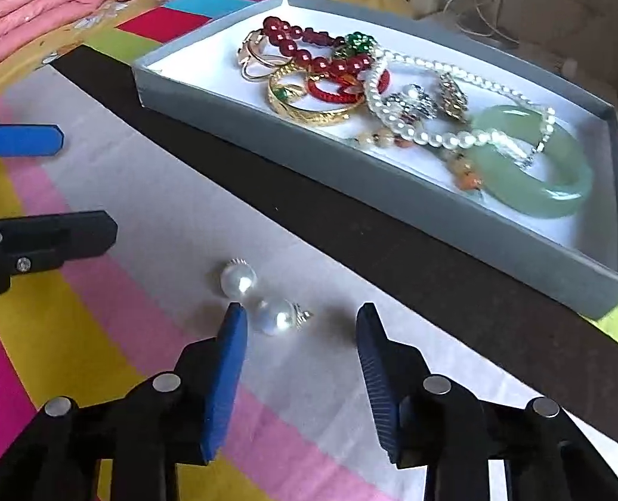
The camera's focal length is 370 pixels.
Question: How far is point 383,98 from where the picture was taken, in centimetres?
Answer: 21.5

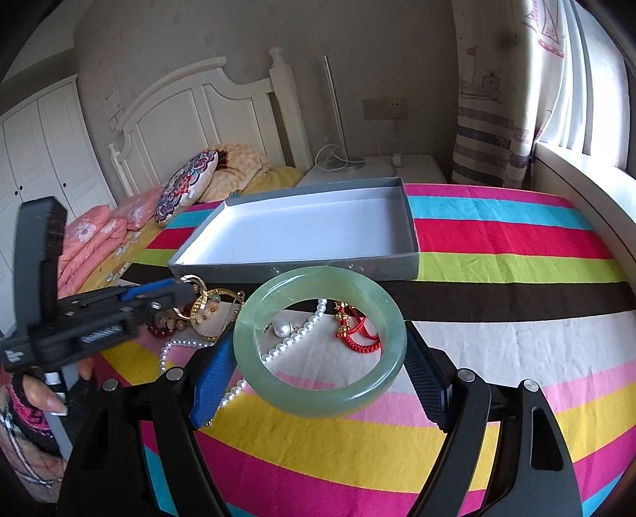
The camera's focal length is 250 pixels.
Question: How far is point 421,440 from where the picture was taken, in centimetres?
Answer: 11.2

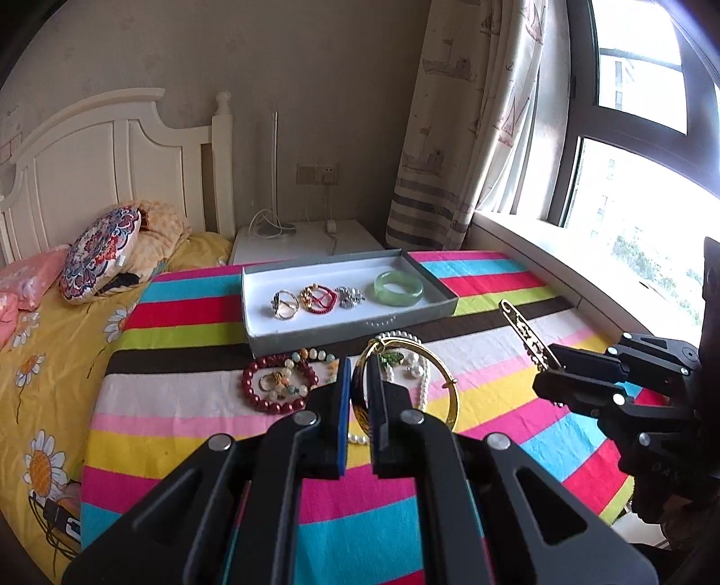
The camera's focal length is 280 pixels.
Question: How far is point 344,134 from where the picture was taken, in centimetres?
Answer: 99.6

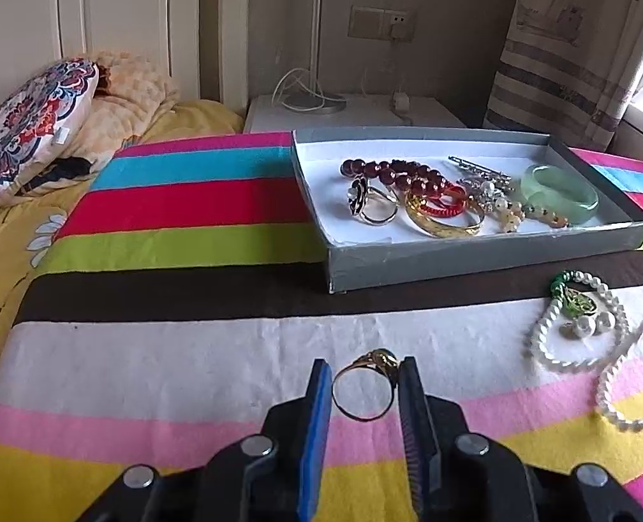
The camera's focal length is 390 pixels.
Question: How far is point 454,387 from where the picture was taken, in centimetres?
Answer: 17.7

